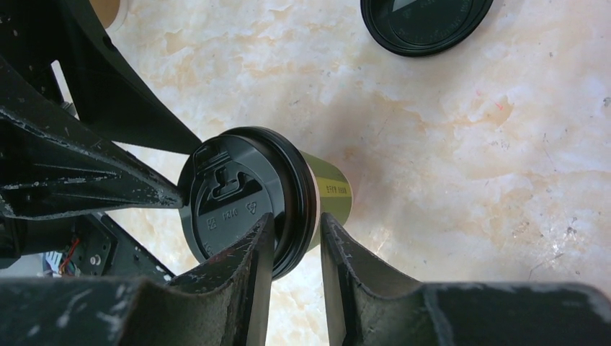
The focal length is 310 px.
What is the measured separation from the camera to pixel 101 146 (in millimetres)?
146

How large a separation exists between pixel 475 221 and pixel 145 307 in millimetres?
236

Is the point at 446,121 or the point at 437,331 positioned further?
the point at 446,121

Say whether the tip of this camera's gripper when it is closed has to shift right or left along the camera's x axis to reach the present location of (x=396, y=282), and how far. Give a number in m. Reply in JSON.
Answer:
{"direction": "right", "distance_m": 0.025}

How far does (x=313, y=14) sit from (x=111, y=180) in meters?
0.23

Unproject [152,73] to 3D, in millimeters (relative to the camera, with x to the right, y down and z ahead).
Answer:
(-192, -126, 387)

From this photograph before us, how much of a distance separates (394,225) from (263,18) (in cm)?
23.8

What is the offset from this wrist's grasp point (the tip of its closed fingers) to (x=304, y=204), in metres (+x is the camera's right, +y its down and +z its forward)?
(0.003, -0.006, 0.006)

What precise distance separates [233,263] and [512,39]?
0.24 m

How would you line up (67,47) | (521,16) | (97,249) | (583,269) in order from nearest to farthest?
(67,47) → (583,269) → (521,16) → (97,249)

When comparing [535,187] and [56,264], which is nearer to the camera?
[535,187]

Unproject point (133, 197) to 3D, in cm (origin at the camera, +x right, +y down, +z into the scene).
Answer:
(-9.4, 1.2, 16.9)

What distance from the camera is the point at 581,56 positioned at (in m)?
0.20

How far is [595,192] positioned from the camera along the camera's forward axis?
0.19 metres

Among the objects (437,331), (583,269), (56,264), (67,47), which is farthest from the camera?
(56,264)

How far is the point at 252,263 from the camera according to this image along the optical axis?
0.09 meters

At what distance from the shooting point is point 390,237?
0.25 metres

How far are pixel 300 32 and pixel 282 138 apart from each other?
16.8 centimetres

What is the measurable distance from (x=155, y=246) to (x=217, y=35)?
0.837ft

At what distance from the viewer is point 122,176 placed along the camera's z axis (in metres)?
0.16

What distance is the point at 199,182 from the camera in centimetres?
18.1

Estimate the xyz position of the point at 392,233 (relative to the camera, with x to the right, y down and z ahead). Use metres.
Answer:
(0.069, 0.047, 0.249)

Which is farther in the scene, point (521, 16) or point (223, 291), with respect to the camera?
point (521, 16)

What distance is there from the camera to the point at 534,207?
0.680 feet

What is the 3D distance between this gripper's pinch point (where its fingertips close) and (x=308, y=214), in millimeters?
7

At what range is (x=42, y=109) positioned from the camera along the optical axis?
130 mm

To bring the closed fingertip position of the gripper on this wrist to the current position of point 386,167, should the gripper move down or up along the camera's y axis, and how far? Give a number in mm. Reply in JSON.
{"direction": "up", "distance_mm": 27}
